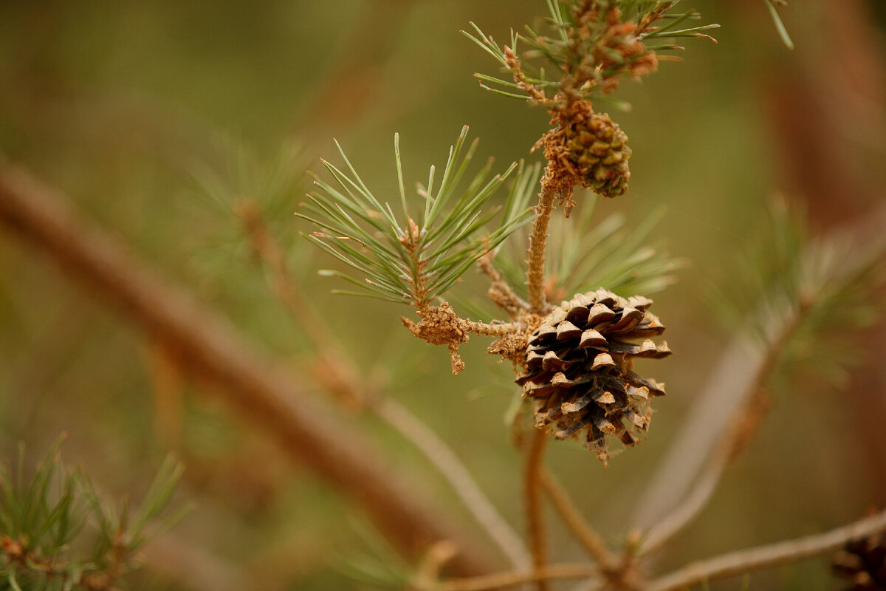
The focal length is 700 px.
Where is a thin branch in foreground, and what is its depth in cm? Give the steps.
Position in the image: (577, 522)
Edge pixels: (541, 470), (610, 568)
Apparent size = √((610 − 541)² + (568 − 470)²) = 120 px
True size ≈ 3.6 cm
Distance = focal length × true size ÷ apparent size = 700 × 3.6 ÷ 120 = 21.0 cm
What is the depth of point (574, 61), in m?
0.153
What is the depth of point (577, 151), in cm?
15.1
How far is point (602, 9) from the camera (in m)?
0.149
